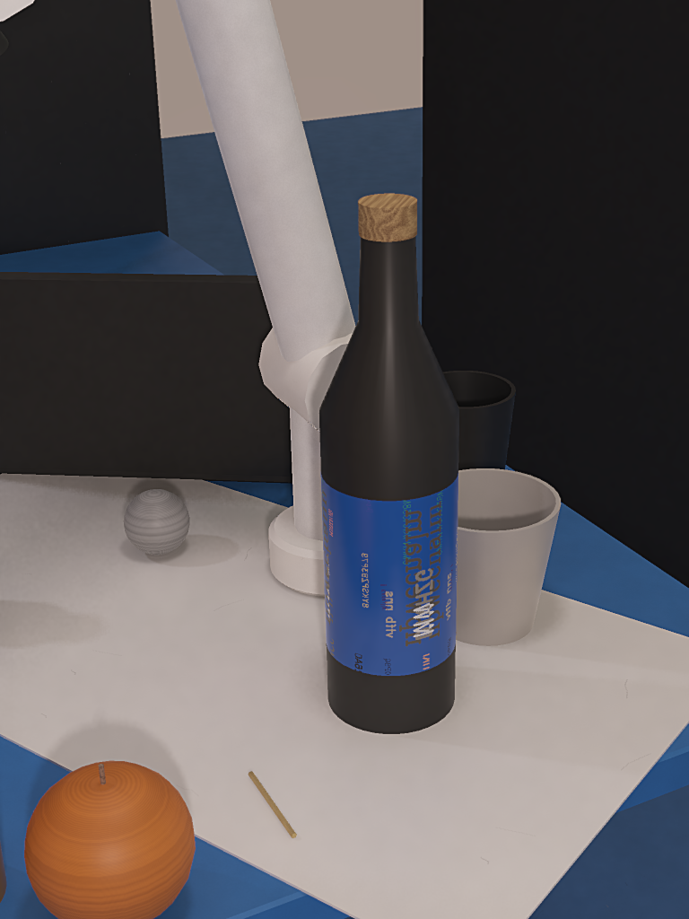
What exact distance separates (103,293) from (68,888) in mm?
464

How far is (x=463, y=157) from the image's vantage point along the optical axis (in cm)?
237.6

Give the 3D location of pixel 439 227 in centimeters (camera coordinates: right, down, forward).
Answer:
(17.4, -42.6, 250.2)

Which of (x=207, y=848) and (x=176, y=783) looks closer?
(x=207, y=848)

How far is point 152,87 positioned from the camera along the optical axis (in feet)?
5.568

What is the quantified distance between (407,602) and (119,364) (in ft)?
1.184

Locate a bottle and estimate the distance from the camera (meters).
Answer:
[389, 496], 0.717 meters

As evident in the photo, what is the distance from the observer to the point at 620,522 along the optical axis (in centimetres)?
218.3

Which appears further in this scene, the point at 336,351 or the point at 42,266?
the point at 42,266

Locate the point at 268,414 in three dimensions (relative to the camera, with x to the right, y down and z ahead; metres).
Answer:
(-0.057, -0.034, 1.029)

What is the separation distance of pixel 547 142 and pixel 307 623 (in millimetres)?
1432

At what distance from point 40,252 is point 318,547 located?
3.008 feet

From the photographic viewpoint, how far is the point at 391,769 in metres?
0.753

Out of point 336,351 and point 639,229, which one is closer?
point 336,351

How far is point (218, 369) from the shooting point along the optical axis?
3.278 feet

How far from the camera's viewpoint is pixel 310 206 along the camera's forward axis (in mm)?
818

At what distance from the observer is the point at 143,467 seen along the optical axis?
3.572 ft

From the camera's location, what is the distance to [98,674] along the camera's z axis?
0.843 meters
